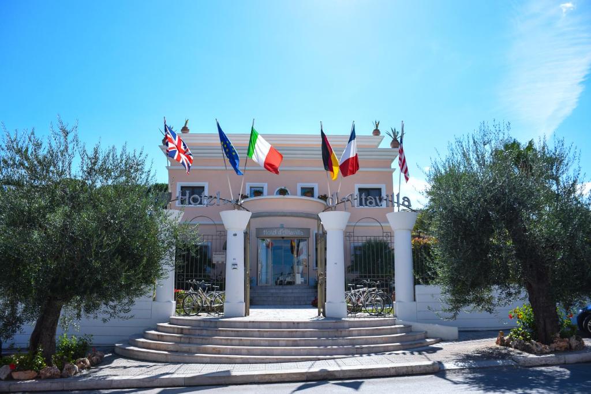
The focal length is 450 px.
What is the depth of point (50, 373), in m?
8.109
